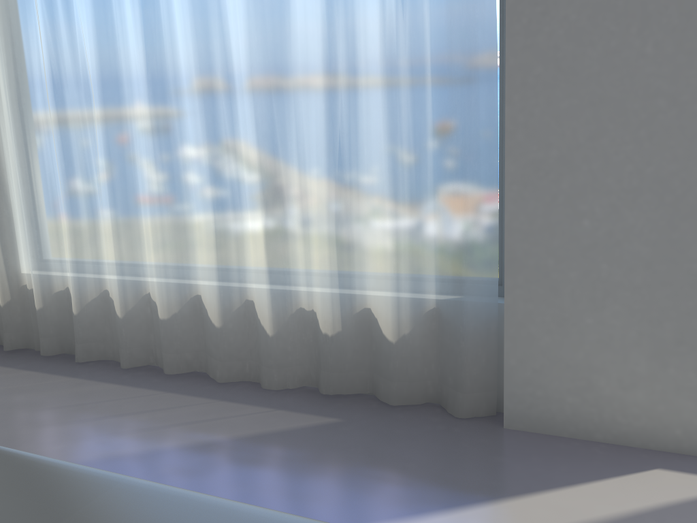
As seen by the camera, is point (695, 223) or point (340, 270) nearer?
point (695, 223)

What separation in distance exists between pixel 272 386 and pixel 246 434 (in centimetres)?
45

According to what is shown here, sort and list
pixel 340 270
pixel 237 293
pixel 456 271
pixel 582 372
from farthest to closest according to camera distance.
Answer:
pixel 237 293, pixel 340 270, pixel 456 271, pixel 582 372

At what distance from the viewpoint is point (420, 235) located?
2625 millimetres

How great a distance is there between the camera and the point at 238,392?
3.03 metres

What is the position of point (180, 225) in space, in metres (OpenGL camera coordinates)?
(-0.88, 0.19, -3.14)

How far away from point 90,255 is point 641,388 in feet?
9.38

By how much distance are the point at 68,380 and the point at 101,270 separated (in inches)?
24.8

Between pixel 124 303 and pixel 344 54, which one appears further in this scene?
pixel 124 303

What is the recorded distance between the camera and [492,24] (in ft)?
7.68

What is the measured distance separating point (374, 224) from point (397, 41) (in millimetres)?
772

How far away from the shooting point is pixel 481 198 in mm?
2455

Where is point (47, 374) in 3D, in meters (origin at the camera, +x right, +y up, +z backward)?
(-1.69, -0.64, -3.40)

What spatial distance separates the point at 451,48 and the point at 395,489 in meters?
1.68

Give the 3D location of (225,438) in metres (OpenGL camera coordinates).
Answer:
(-0.52, -0.75, -2.55)

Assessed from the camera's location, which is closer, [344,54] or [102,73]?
[344,54]

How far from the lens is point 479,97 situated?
2380mm

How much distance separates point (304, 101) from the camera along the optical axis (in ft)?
8.94

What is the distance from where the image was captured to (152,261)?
10.7 ft

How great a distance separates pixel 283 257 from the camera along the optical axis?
2.89 m

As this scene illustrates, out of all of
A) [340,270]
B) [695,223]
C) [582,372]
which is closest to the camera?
[695,223]

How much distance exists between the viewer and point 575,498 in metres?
2.01

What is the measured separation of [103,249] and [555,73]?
2534 mm
